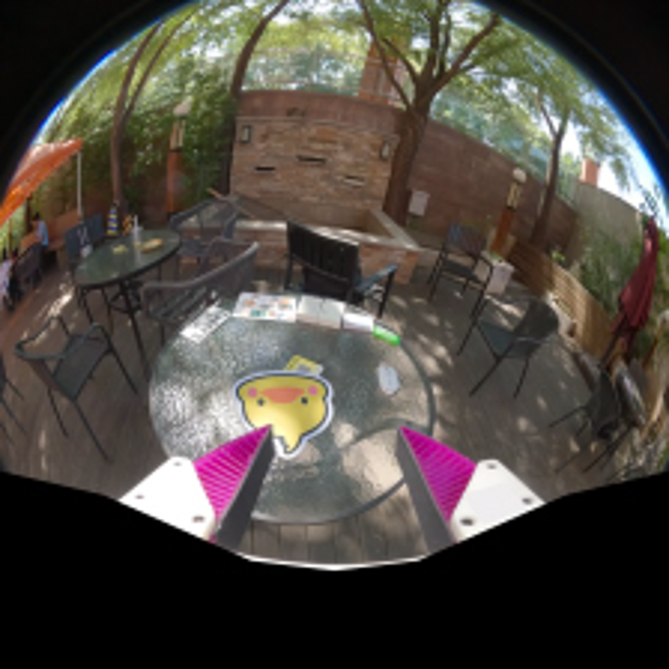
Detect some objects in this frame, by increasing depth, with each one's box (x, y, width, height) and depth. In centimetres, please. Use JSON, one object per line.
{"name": "white box", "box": [448, 460, 96, 81], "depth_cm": 7.0}
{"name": "round glass table", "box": [149, 317, 284, 206], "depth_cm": 50.4}
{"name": "yellow duck placemat", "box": [233, 370, 101, 90], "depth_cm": 59.5}
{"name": "green packet", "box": [373, 323, 27, 20], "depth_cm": 86.2}
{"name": "black metal chair", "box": [140, 239, 120, 98], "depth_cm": 98.0}
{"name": "black metal chair", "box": [284, 221, 113, 96], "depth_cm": 135.7}
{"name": "black metal chair", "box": [457, 296, 101, 101], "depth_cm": 150.7}
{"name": "black metal chair", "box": [167, 197, 72, 81], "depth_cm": 215.7}
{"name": "black metal chair", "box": [427, 224, 66, 90], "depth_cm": 273.6}
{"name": "white box", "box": [409, 191, 21, 24], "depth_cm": 417.8}

